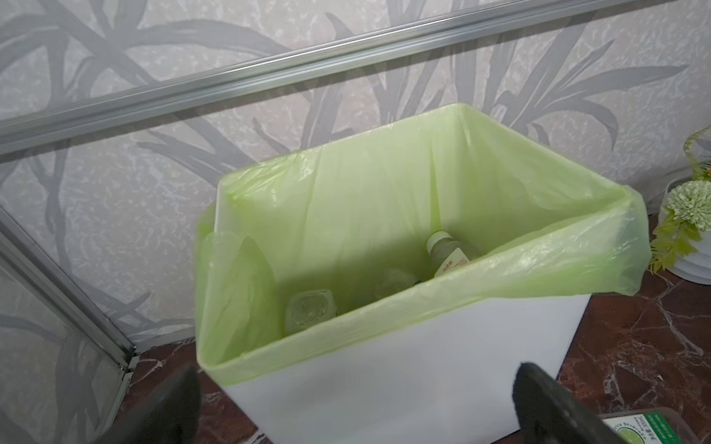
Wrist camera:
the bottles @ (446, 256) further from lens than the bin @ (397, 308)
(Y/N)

Y

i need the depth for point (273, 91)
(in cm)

41.9 cm

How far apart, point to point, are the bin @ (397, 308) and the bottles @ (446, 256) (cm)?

25.1 cm

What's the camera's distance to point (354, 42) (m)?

0.367 m

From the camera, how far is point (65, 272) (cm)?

52.2 cm

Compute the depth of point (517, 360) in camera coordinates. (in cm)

27.9 cm

